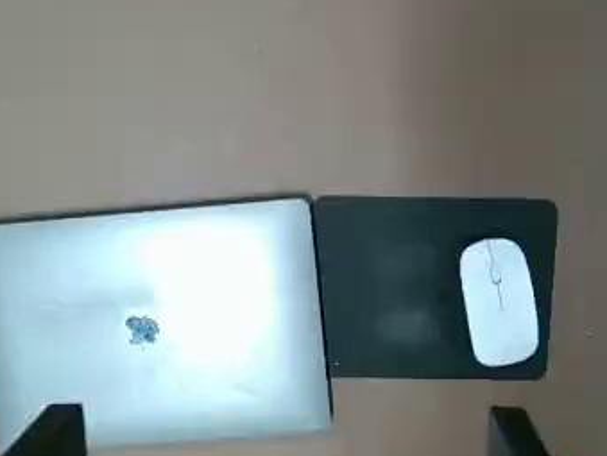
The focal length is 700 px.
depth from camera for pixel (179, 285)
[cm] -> Approximately 60.1 cm
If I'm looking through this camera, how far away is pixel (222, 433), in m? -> Approximately 0.631 m
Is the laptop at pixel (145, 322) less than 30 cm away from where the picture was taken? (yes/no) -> No
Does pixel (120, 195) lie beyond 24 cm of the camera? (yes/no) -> Yes
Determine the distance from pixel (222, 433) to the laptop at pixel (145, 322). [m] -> Approximately 0.122 m
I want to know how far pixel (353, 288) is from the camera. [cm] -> Approximately 60.5 cm
